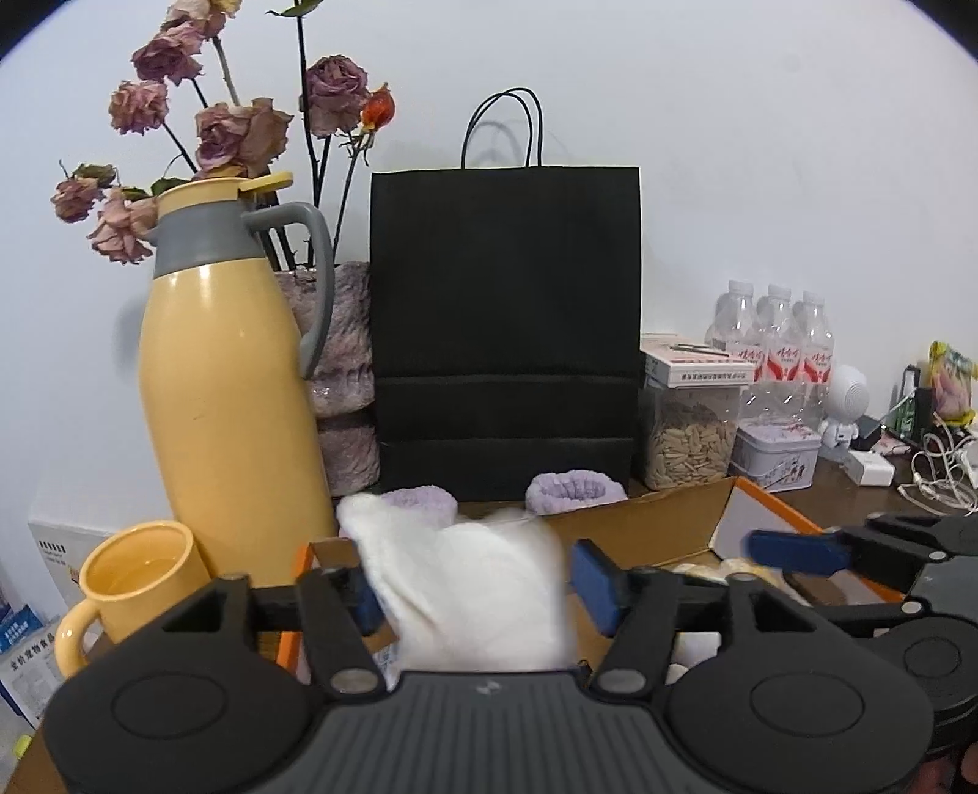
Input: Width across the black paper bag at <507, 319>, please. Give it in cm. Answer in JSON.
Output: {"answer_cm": 25.2}
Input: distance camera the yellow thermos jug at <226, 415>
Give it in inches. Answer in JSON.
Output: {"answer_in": 10.4}
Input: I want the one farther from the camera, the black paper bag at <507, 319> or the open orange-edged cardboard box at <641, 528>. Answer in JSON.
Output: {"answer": "black paper bag"}
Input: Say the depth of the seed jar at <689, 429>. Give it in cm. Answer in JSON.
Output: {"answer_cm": 43.2}
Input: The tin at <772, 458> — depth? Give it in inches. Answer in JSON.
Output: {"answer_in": 16.7}
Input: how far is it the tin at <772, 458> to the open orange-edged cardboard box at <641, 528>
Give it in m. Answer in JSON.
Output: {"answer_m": 0.227}
